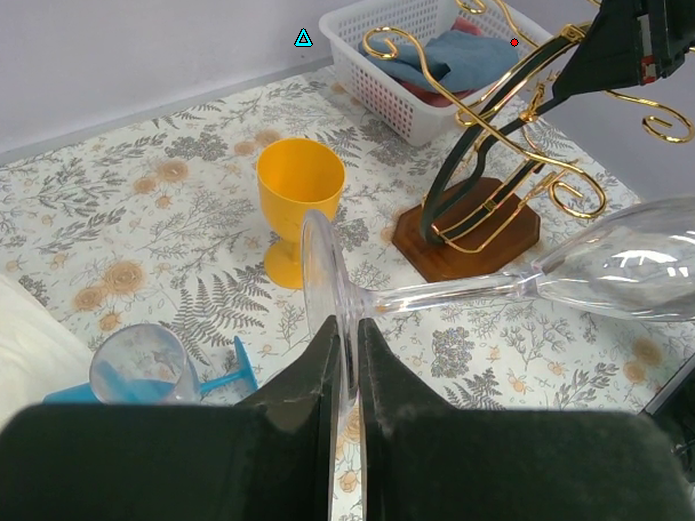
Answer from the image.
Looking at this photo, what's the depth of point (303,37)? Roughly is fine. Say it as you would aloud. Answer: Seventy-six centimetres
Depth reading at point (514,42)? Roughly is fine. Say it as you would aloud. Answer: Seventy-eight centimetres
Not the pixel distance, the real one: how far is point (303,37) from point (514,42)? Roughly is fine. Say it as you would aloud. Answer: Thirty-seven centimetres
